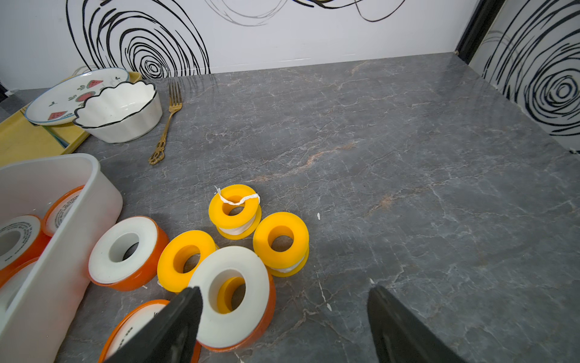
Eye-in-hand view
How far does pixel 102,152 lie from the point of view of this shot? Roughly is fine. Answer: ~14 in
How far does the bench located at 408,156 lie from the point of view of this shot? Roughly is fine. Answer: ~11 in
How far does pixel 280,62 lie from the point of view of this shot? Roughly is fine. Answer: ~20 in
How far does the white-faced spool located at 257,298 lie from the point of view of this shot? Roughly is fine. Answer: ~6 in
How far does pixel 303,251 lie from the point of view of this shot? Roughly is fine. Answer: ~8 in
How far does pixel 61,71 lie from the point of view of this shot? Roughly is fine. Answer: ~21 in
